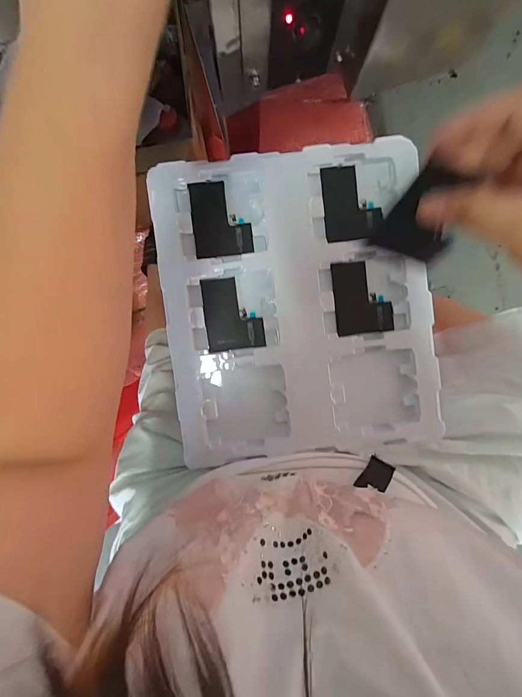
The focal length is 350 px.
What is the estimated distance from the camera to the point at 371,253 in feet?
1.21

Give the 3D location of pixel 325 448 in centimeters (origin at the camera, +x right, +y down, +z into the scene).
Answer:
(7.0, 10.7, 37.5)

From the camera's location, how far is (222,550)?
17.2 cm

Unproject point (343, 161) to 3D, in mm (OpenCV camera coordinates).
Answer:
(86, -195, 363)

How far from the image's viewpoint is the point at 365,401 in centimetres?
37.8

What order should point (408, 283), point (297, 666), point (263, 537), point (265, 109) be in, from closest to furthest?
point (297, 666) → point (263, 537) → point (408, 283) → point (265, 109)

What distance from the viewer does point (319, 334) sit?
0.37 meters

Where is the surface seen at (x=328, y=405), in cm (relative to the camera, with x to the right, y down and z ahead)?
(7.2, 6.1, 37.3)

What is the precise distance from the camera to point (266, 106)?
84.0 centimetres

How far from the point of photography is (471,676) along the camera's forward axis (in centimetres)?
12.7

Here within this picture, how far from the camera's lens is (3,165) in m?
0.13

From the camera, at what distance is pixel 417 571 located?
169 mm

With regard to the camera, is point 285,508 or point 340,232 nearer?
point 285,508

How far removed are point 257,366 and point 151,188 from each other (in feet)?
0.70

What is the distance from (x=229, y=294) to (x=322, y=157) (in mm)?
170

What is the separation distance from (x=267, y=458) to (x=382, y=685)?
0.795 feet

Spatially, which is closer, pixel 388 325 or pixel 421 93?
pixel 388 325

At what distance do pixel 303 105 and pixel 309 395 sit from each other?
821 mm

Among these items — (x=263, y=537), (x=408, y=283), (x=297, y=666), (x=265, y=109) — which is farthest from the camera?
(x=265, y=109)

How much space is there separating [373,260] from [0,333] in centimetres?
33.2

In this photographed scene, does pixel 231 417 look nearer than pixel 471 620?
No

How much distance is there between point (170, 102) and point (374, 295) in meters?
0.59

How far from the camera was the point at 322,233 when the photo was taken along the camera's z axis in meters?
0.37
